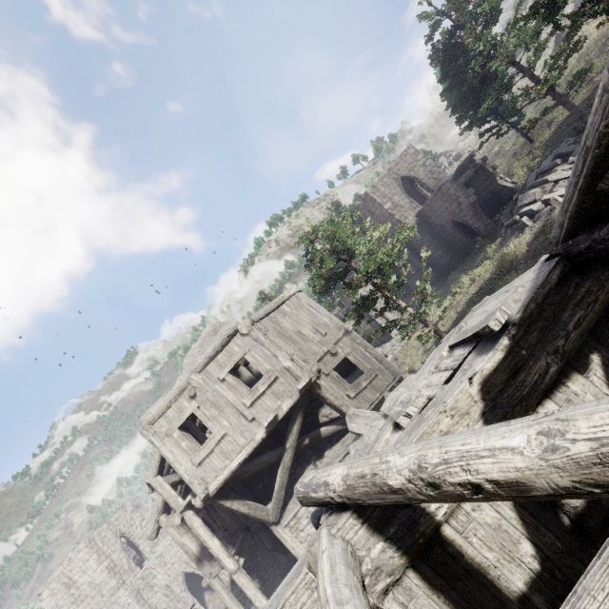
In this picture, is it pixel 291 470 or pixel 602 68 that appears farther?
pixel 602 68

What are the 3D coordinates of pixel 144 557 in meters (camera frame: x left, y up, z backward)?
(14.00, -22.06, -26.59)

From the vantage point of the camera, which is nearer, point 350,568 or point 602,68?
point 350,568

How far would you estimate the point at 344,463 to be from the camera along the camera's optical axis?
341 centimetres

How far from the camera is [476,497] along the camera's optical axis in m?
2.00

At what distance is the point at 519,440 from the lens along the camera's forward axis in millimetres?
1736

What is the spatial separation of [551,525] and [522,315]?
2403mm

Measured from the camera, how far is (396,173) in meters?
26.1

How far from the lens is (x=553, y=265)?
3748mm

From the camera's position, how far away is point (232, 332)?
9.98 meters

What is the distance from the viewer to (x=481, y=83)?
16.6 m

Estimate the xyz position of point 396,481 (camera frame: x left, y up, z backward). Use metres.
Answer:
(-0.76, -1.46, -2.51)

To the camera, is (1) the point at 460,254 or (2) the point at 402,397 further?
(1) the point at 460,254

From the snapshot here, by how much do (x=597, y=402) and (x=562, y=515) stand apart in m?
3.11

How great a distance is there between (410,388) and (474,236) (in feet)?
72.0

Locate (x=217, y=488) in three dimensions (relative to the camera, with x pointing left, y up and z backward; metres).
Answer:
(2.63, -5.56, -9.20)

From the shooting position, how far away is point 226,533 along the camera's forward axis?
1351 centimetres

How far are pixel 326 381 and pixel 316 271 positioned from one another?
18.1 ft

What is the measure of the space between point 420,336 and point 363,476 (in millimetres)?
12148

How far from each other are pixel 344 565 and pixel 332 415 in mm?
8891

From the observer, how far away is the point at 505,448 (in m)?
1.78

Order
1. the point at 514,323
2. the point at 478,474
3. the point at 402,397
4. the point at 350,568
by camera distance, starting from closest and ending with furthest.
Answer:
the point at 478,474 → the point at 350,568 → the point at 514,323 → the point at 402,397

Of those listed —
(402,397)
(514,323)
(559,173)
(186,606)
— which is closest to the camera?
(514,323)
